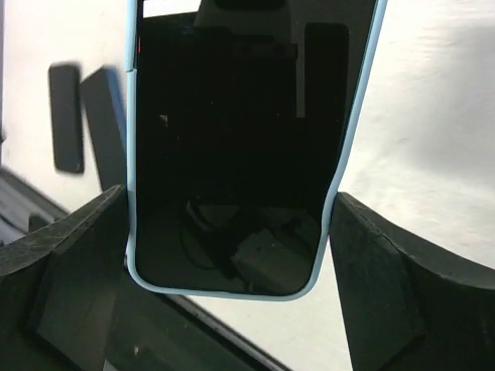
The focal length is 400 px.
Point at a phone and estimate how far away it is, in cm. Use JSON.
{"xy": [257, 4], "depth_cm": 11.0}
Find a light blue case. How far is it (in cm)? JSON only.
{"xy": [378, 9], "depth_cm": 10.9}
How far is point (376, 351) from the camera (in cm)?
9.8
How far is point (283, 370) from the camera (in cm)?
33.1
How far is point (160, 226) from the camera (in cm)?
14.0
